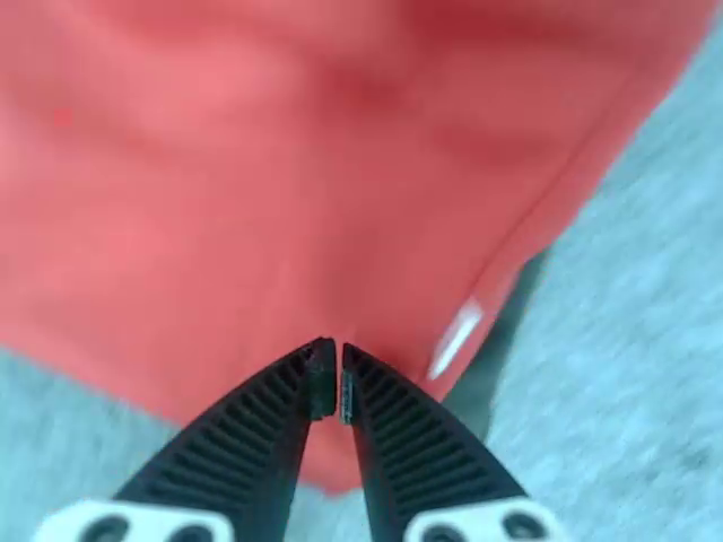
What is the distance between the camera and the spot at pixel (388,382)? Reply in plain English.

Depth: 115 millimetres.

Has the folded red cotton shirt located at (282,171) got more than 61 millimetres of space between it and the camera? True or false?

True.

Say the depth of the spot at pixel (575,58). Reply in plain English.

The camera is 137 millimetres from the spot at pixel (575,58).

